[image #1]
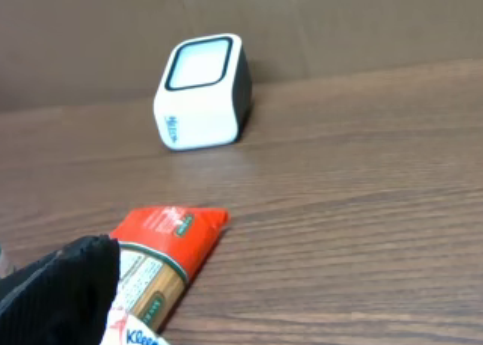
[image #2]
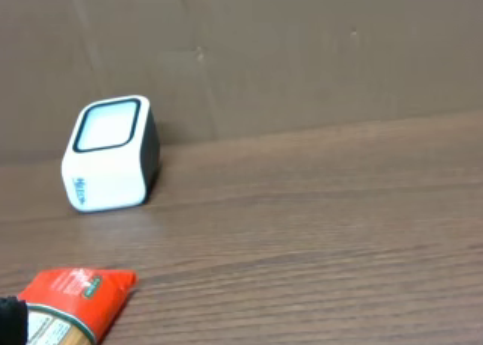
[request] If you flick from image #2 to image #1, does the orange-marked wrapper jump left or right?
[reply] Right.
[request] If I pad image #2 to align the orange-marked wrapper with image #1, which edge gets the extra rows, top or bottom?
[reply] Bottom.
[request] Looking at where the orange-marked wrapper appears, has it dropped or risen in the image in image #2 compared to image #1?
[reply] Dropped.
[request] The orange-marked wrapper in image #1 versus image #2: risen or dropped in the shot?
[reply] Risen.
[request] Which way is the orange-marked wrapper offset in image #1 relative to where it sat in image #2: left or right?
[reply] Right.
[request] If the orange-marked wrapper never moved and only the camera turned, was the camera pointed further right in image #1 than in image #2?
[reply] No.
